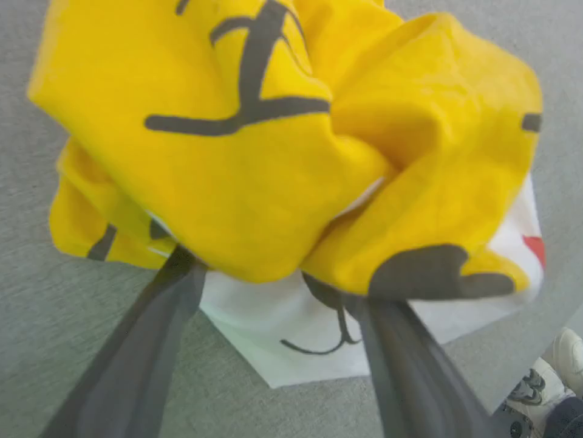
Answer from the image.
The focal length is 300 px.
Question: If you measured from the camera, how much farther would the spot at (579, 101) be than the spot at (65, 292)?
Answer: Estimated 19.6 cm.

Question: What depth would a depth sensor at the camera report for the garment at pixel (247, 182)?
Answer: Around 6.8 cm.

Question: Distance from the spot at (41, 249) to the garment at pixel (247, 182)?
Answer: That's roughly 8.7 cm.

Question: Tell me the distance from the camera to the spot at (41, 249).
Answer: Its depth is about 9.7 cm.

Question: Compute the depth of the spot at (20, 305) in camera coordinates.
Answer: The depth is 9.2 cm.

